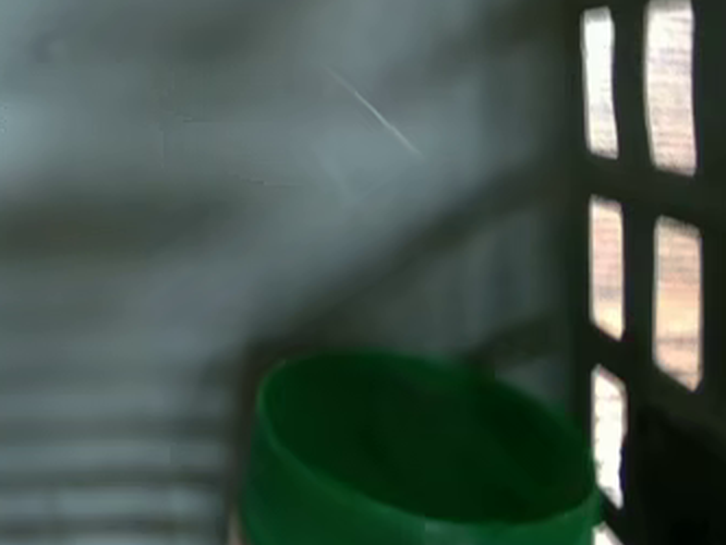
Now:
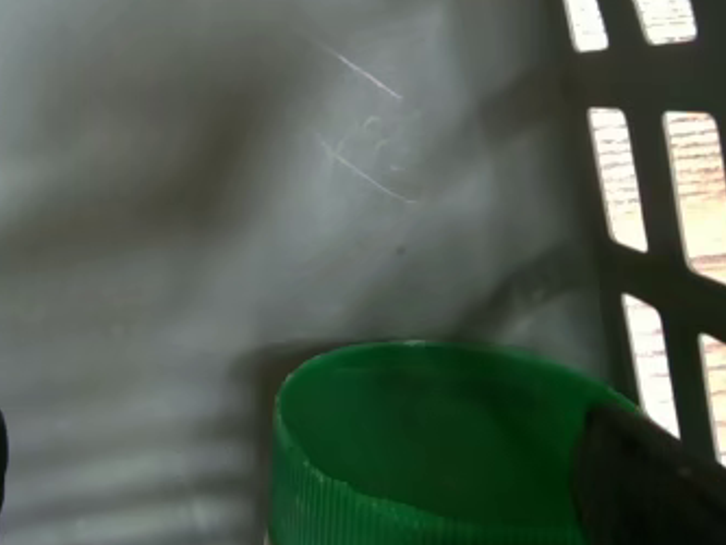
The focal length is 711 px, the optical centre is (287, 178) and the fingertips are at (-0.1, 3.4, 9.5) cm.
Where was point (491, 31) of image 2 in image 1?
[513, 108]
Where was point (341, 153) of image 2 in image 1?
[355, 192]
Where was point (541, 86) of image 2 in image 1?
[552, 168]
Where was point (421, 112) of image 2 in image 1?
[438, 170]
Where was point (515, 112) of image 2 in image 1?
[524, 189]
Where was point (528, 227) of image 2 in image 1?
[519, 293]
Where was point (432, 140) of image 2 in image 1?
[444, 198]
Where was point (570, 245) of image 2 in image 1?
[554, 317]
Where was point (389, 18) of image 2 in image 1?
[420, 83]
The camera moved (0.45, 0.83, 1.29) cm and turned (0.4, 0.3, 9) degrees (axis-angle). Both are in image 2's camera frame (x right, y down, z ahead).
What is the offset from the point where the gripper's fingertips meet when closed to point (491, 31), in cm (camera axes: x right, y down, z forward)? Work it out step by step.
In image 1: (513, 108)
Lens distortion: small
Corrected for the turn = (513, 108) rotated by (-0.4, -0.3, -9) degrees = (495, 79)
Parallax in y = 79 - 31 = 48 px
Pixels from centre = 79 - 178 = -99 px
Depth = (focal length · move down - pixels from centre · move ahead) / parallax = (711 · 0.83 - (-99) · 1.29) / 48 = (590.13 - (-127.71)) / 48 = 717.84 / 48 = 15.0 cm
Right of the camera = (x - centre x) · depth / focal length = (491 - 287) · 15.0 / 711 = 4.3 cm
Down from the camera = (y - centre y) · depth / focal length = (31 - 178) · 15.0 / 711 = -3.1 cm
Offset = (right, down, depth) - fingertips = (4.3, -3.1, 15.0) - (-0.1, 3.4, 9.5) = (4.4, -6.5, 5.5) cm
If I closed now, would that point be between the fingertips? no
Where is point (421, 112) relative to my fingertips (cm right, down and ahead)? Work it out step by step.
In image 1: (438, 170)
Lens distortion: small
Corrected for the turn = (438, 170) rotated by (-0.4, -0.3, -9) degrees = (431, 152)
Parallax in y = 152 - 112 = 40 px
Pixels from centre = 152 - 178 = -26 px
Depth = (focal length · move down - pixels from centre · move ahead) / parallax = (711 · 0.83 - (-26) · 1.29) / 40 = (590.13 - (-33.54)) / 40 = 623.67 / 40 = 15.6 cm
Right of the camera = (x - centre x) · depth / focal length = (421 - 287) · 15.6 / 711 = 2.9 cm
Down from the camera = (y - centre y) · depth / focal length = (112 - 178) · 15.6 / 711 = -1.4 cm
Offset = (right, down, depth) - fingertips = (2.9, -1.4, 15.6) - (-0.1, 3.4, 9.5) = (3.0, -4.8, 6.1) cm
If I closed now, would that point be between the fingertips? no
